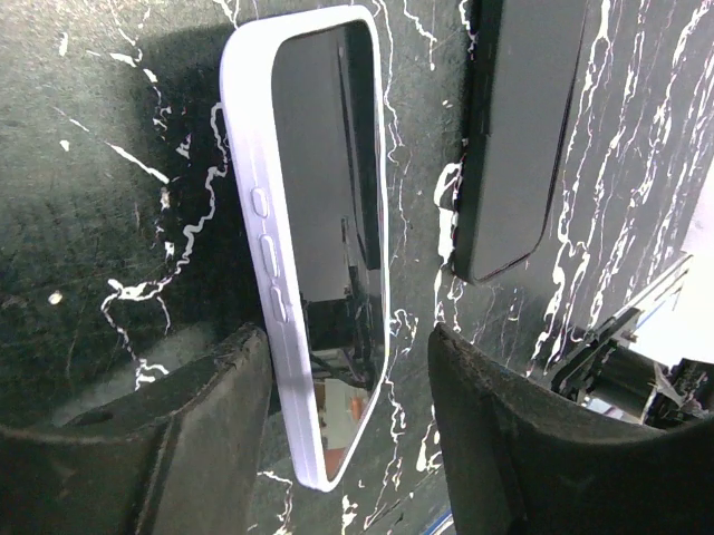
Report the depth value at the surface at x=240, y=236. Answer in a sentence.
The scene depth at the surface at x=240, y=236 is 155 mm.

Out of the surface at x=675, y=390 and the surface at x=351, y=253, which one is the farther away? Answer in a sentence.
Of the surface at x=675, y=390 and the surface at x=351, y=253, the camera is farther from the surface at x=675, y=390.

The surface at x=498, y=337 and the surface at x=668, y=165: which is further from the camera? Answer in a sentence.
Looking at the surface at x=498, y=337 and the surface at x=668, y=165, the one further back is the surface at x=668, y=165.

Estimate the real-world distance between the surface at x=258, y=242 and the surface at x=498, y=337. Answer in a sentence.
The distance separating the surface at x=258, y=242 and the surface at x=498, y=337 is roughly 237 mm.

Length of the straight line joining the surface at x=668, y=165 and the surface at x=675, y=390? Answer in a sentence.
The surface at x=668, y=165 and the surface at x=675, y=390 are 215 mm apart.

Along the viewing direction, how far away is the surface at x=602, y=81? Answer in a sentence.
The scene depth at the surface at x=602, y=81 is 299 mm.

